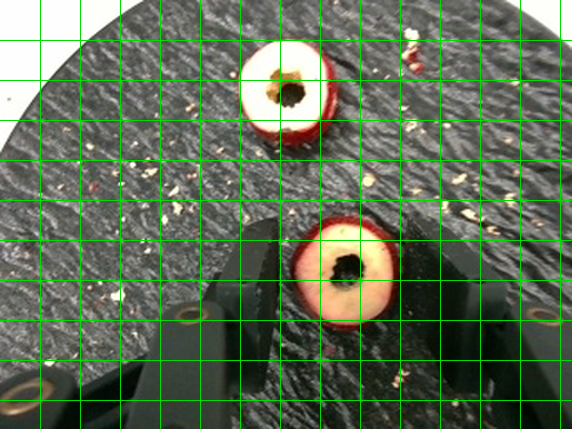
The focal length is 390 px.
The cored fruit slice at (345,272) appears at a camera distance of 0.106 m.
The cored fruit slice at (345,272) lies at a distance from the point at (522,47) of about 0.081 m.
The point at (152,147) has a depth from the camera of 0.135 m.
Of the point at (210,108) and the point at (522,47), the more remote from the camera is the point at (210,108).
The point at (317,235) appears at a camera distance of 0.104 m.
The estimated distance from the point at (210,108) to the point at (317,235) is 0.060 m.
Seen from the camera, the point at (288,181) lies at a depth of 0.127 m.
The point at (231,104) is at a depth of 0.131 m.
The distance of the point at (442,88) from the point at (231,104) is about 0.067 m.
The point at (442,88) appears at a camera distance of 0.114 m.
